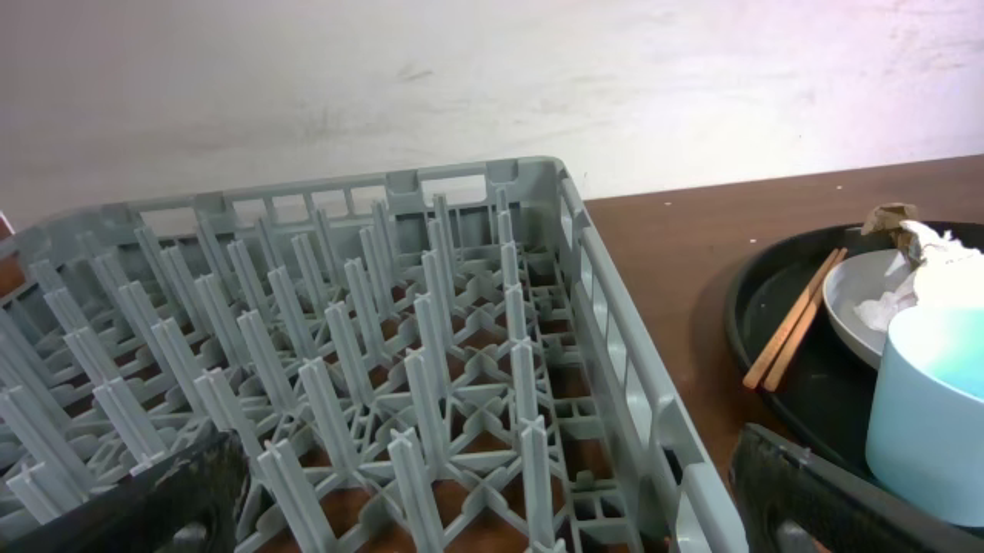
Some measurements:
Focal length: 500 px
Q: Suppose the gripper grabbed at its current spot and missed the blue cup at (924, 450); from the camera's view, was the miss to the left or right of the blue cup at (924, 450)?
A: Left
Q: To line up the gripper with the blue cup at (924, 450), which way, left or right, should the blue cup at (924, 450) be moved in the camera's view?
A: Left
